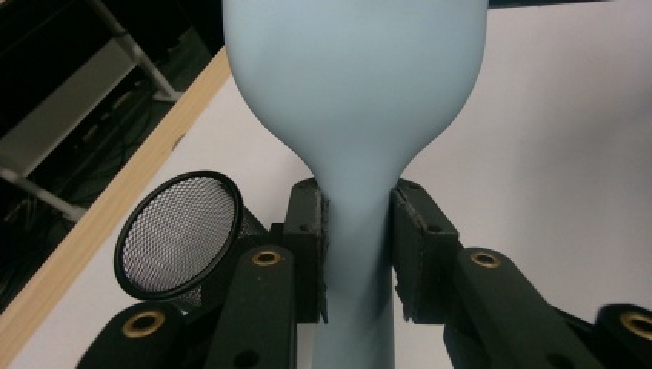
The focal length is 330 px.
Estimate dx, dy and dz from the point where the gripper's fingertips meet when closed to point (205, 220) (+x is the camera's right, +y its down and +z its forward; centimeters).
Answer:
(-10.2, 2.0, 14.1)

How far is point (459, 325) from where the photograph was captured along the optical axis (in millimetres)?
69

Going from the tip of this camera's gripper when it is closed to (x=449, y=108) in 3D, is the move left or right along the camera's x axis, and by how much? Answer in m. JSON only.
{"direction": "right", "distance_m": 0.024}

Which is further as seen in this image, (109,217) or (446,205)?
(109,217)

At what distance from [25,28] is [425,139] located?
1.731m

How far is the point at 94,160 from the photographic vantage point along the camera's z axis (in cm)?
166.7

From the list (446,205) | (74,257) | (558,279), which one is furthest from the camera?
(74,257)

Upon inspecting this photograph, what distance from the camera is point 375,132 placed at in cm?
9.2

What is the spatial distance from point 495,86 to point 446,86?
287mm

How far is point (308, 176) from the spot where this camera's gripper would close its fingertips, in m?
0.223

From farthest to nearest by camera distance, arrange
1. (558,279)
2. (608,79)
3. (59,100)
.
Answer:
(59,100)
(608,79)
(558,279)

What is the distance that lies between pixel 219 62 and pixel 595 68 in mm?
502

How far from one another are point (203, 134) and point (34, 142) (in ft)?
4.539

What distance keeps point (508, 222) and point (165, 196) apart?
254 millimetres

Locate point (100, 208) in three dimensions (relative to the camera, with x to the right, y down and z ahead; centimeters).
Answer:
(-29.1, 3.1, 42.9)

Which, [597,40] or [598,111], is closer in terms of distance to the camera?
[598,111]

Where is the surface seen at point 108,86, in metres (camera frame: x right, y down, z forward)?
(-1.021, -0.458, 1.556)

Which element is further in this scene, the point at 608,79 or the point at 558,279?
the point at 608,79

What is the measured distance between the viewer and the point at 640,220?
229 millimetres

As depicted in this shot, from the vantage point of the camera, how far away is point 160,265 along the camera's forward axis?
23.3 cm

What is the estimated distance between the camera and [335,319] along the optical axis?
0.093m

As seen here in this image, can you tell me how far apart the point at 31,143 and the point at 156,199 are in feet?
5.066

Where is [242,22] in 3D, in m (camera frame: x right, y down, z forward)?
(-0.022, -0.042, 0.087)

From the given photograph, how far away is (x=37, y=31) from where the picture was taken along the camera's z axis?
1.283 metres

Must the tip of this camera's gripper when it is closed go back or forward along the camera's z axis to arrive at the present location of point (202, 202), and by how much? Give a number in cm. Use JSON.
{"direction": "forward", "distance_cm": 13.2}

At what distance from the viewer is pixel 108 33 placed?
59.30 inches

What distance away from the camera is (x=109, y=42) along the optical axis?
59.82 inches
